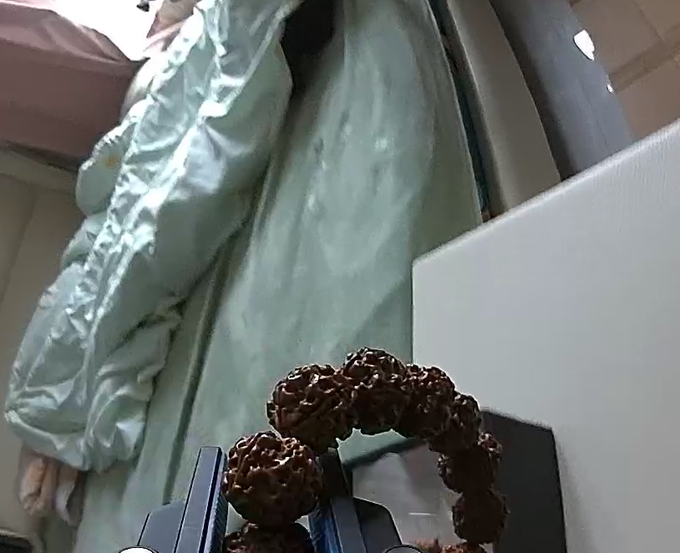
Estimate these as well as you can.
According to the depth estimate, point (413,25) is 0.589 m from the camera.
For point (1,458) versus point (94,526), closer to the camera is point (94,526).
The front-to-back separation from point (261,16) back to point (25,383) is 0.590 m.
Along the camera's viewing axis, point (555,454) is 0.215 m out.
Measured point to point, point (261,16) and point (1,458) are 1.987 m apart.
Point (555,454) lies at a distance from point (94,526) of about 1.054 m.
